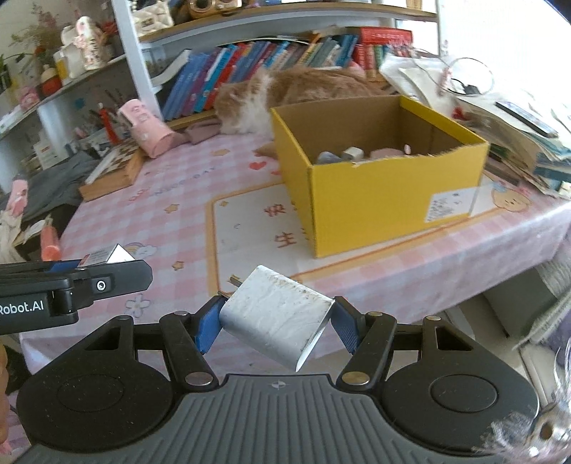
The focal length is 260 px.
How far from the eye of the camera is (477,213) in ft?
1.033

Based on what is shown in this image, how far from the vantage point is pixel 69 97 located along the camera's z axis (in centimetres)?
70.3

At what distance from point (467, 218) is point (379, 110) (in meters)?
0.233

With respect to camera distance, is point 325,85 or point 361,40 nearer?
point 325,85

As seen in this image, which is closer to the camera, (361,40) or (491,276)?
(491,276)

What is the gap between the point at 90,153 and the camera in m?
0.656

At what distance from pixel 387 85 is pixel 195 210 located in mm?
629

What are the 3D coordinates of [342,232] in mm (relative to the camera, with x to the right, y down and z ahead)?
(71, -6, 282)

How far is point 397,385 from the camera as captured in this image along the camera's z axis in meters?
0.051

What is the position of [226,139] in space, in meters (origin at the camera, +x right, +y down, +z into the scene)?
(-0.124, -0.246, 0.627)

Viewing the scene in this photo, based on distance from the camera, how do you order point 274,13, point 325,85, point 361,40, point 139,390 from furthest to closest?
point 361,40, point 274,13, point 325,85, point 139,390

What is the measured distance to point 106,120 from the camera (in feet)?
1.987

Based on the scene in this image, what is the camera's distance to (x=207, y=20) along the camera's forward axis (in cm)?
50.0

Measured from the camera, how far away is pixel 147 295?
299mm

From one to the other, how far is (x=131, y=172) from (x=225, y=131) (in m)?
0.259

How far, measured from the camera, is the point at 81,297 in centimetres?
8.5

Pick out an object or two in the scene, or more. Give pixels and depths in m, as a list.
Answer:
- open yellow cardboard box (375, 192): 0.252 m
- scuffed white charger block (276, 319): 0.115 m

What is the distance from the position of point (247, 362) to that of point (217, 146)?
0.475 metres
